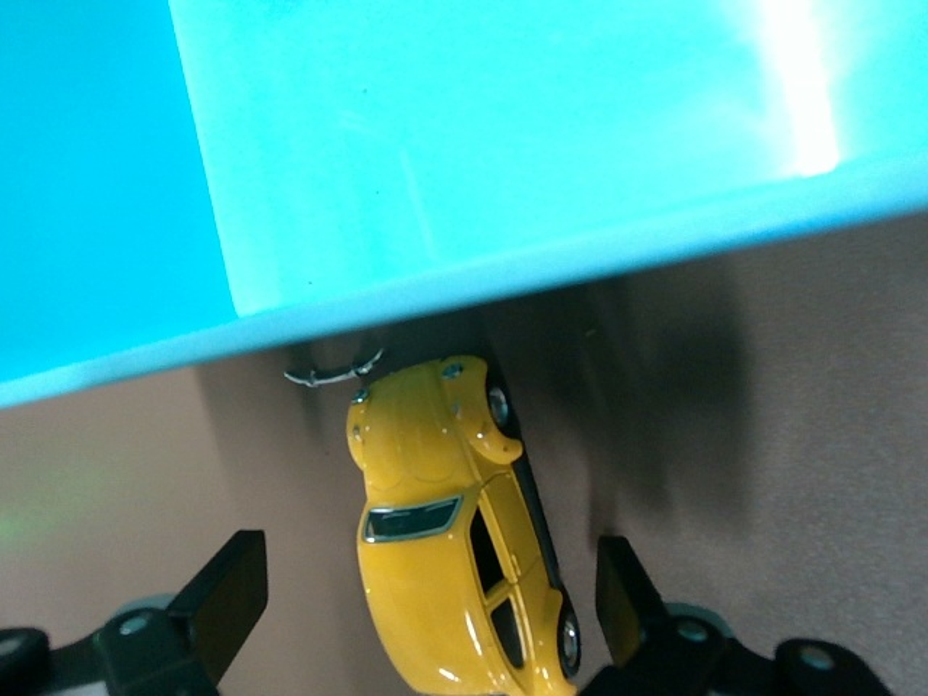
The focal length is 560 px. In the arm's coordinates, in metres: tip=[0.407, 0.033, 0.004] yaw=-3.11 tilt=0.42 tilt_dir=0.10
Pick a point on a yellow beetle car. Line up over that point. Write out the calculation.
Yellow beetle car: at (471, 612)
Spot straight below the gripper: (433, 566)
Gap right in the picture ≈ 0.021 m
Gap up in the picture ≈ 0.002 m
Picture right, in the arm's axes = (cos(yaw), sin(yaw)) = (cos(-3.11), sin(-3.11)) = (-1.000, -0.032)
Picture up, in the arm's axes = (-sin(yaw), cos(yaw)) = (0.032, -1.000)
Move = gap right * picture right + gap up * picture up = 0.021 * (-1.000, -0.032) + 0.002 * (0.032, -1.000) = (-0.021, -0.003) m
Goal = tip + move = (0.407, 0.033) + (-0.021, -0.003) = (0.386, 0.030) m
Distance to move = sqrt((-0.021)^2 + (-0.003)^2) = 0.021 m
Lined up before the move (within 0.02 m)? 0.021 >= 0.02, so no
